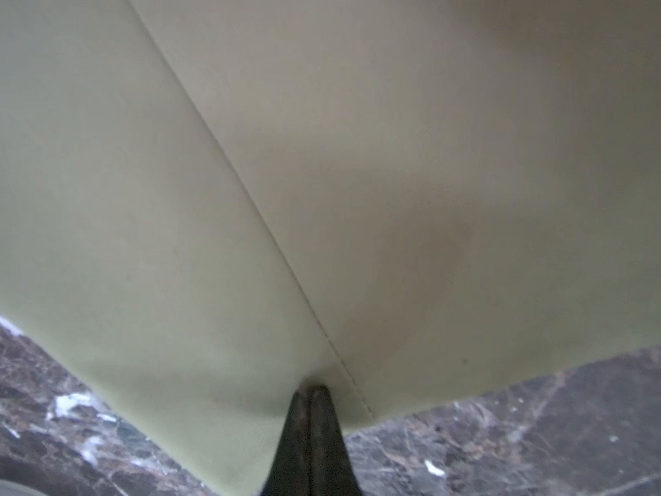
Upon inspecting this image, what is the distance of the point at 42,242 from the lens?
0.249ft

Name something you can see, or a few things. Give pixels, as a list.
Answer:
- green cloth (173, 172)

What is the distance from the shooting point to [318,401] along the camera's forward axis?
84 mm

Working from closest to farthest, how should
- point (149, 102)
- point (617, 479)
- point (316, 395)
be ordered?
point (149, 102) < point (316, 395) < point (617, 479)

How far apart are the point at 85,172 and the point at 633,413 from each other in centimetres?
18.3

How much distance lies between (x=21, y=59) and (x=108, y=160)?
0.085ft

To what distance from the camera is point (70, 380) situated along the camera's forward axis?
0.100 m

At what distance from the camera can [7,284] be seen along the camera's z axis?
82 mm

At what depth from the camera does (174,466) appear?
0.383 ft

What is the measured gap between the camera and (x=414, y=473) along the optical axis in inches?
4.46

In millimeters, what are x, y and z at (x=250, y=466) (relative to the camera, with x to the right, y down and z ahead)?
(-33, 83, 111)

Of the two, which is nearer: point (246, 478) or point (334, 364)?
point (334, 364)

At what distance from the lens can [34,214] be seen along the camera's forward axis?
2.86 inches

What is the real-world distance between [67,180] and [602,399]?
0.175 metres

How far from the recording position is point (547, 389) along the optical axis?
0.097 metres

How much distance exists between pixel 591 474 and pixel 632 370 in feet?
0.153

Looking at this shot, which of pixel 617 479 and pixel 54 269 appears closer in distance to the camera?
pixel 54 269

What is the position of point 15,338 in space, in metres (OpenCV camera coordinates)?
(-0.115, 0.031, 0.094)
